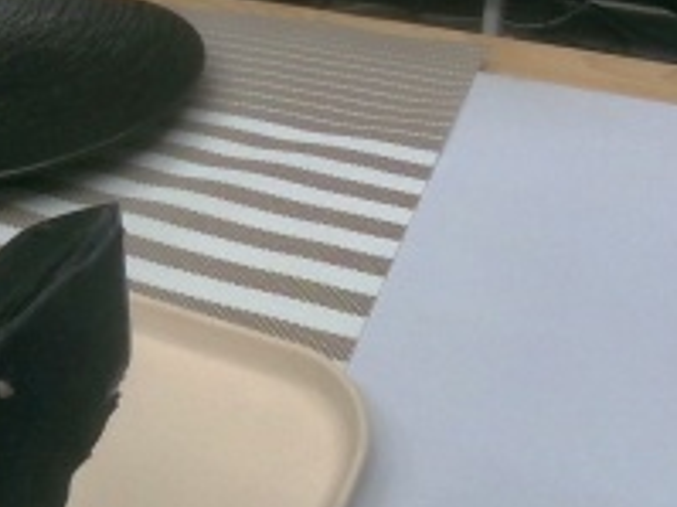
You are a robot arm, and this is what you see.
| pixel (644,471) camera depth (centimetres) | 21.9 |
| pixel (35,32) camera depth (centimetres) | 42.2 |
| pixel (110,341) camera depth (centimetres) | 8.7 |
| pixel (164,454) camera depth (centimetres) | 22.1 |
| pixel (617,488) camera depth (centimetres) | 21.5 |
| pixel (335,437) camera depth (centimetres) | 22.4 |
